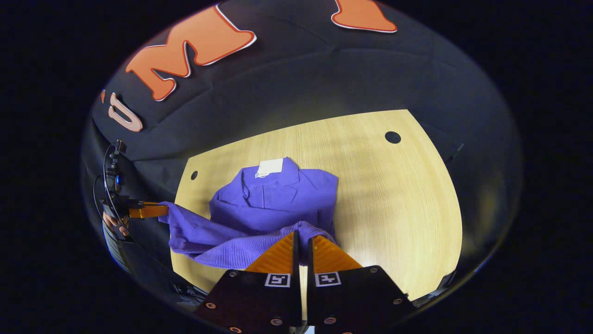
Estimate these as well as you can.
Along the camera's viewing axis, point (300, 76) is 0.29 m out.
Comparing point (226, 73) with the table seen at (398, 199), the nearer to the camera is point (226, 73).
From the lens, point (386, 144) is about 0.39 m away.
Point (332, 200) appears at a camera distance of 0.34 m.
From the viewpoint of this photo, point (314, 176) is 0.40 m away.
